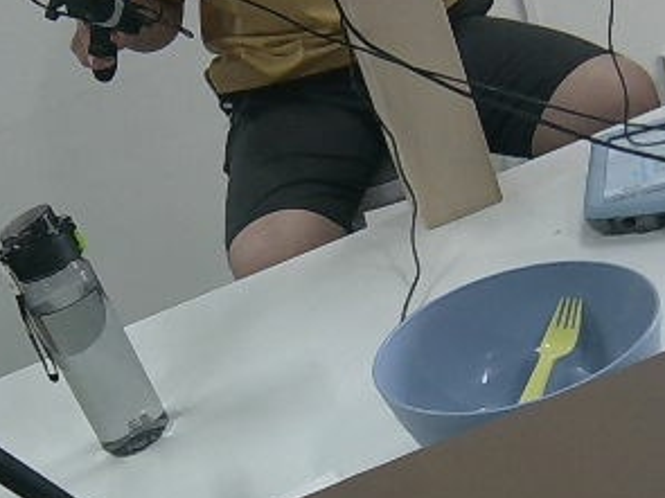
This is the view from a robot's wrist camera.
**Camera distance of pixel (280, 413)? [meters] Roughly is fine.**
About 0.92 m

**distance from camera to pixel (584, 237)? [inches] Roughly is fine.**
About 40 in

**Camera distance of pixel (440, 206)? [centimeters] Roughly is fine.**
About 119 cm

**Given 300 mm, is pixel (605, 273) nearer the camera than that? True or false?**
False

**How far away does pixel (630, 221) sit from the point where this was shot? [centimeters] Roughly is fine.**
About 99 cm

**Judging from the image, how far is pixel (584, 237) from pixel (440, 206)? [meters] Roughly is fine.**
About 0.21 m

